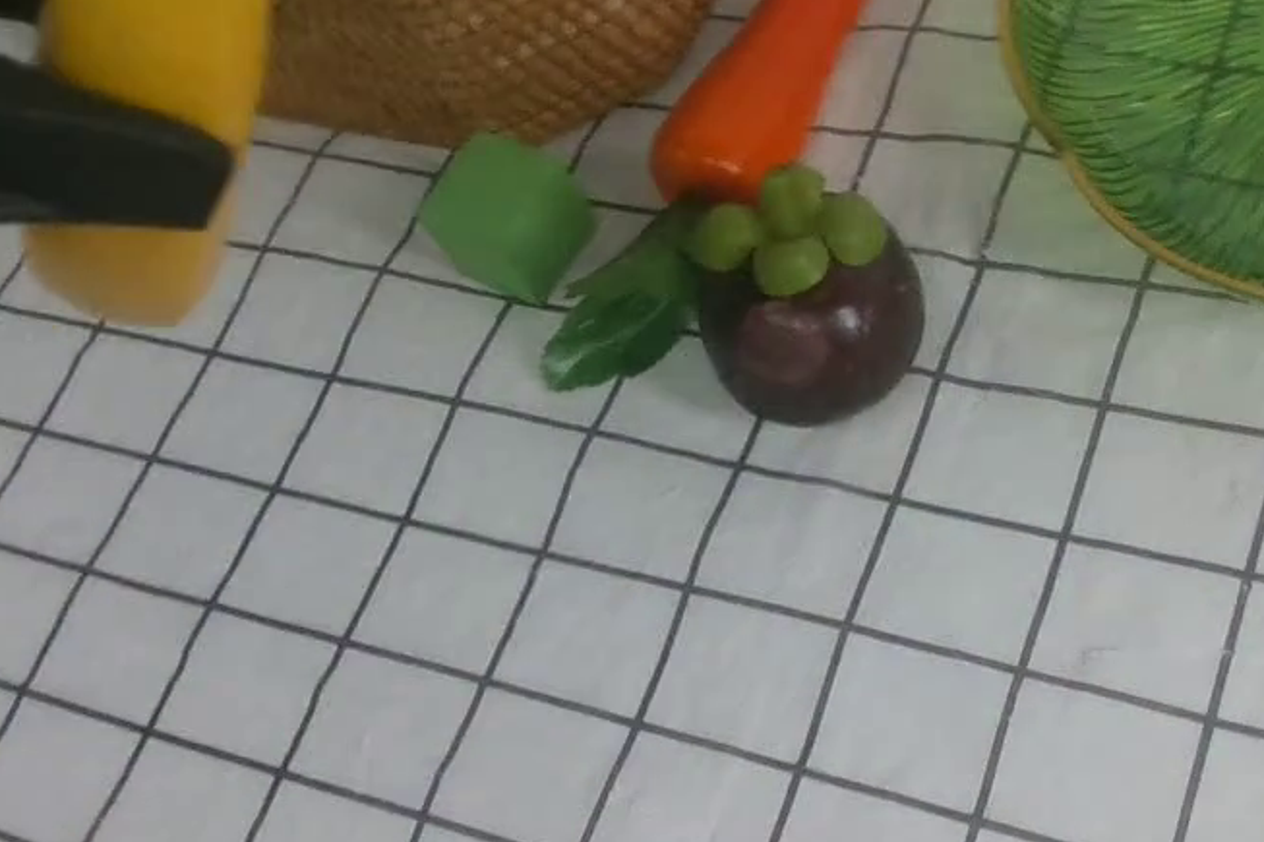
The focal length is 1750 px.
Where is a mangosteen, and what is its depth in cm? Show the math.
Pixel: (806, 264)
Endpoints: (752, 205), (865, 406)
Apparent size = √((865 − 752)² + (406 − 205)²) = 231 px
Actual size ≈ 6.2 cm
Depth = focal length × actual size ÷ apparent size = 1750 × 6.2 ÷ 231 = 47.0 cm
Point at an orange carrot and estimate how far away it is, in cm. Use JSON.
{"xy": [738, 124], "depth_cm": 52.1}
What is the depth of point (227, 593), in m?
0.53
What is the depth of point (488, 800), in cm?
47.2
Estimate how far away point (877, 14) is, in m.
0.57
